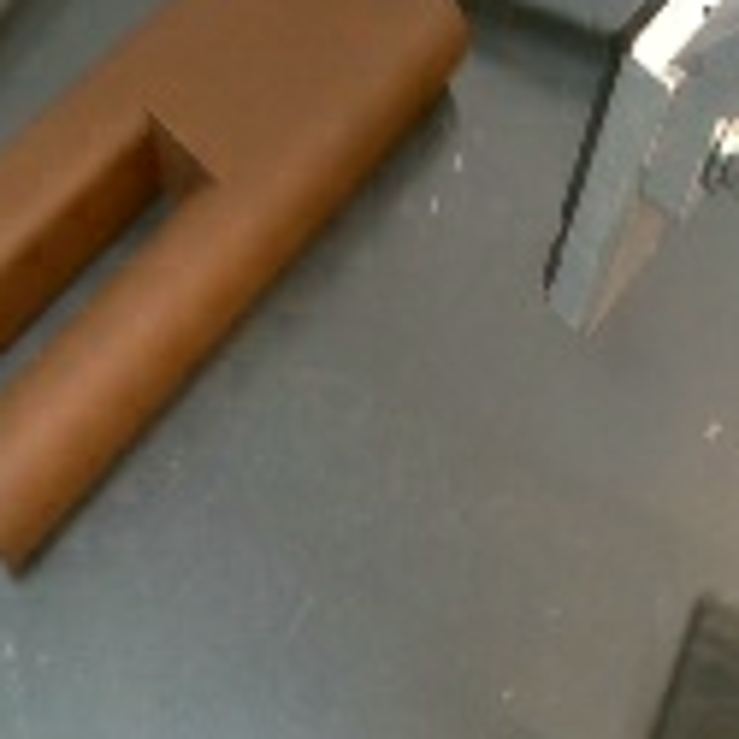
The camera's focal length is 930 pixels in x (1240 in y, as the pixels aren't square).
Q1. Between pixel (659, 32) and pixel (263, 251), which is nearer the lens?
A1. Pixel (659, 32)

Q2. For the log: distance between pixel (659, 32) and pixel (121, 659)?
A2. 13.9cm

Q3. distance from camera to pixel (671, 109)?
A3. 11.2cm

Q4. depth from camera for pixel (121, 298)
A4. 19.8cm

